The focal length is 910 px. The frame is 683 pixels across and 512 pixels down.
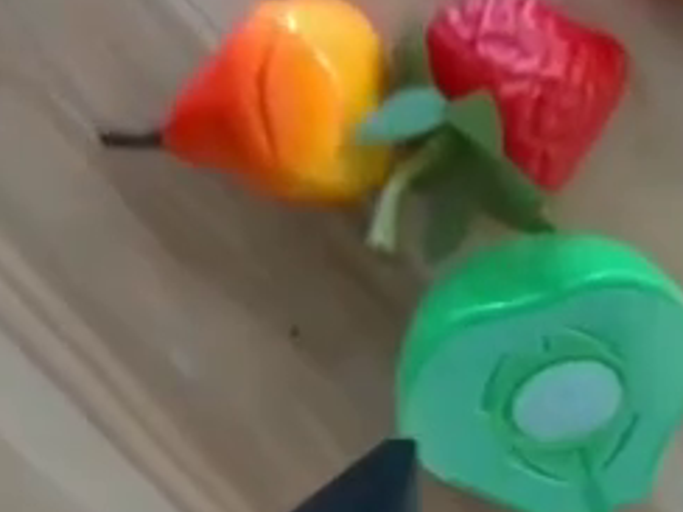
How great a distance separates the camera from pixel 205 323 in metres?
0.166

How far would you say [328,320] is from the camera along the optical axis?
0.164 m

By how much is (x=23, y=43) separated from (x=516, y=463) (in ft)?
0.340

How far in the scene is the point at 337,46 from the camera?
130 millimetres

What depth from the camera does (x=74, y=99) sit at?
15.9cm

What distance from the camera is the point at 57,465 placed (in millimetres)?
174

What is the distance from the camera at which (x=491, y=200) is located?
0.132 m

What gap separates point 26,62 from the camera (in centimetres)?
15.9

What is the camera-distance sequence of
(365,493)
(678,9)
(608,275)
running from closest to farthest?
(365,493) → (608,275) → (678,9)

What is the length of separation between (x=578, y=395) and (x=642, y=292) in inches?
0.71

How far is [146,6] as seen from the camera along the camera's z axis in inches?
6.11

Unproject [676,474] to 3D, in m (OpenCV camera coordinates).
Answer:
(0.065, 0.043, 0.167)

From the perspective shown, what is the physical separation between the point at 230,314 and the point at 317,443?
0.094 ft

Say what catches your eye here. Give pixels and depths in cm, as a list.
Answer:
- green fruit slice [552, 407]: 12.9 cm

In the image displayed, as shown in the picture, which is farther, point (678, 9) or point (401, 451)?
point (678, 9)

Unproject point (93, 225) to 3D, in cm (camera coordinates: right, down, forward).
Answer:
(-4.1, -0.5, 16.4)

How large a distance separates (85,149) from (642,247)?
0.097 metres

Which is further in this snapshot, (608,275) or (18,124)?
(18,124)
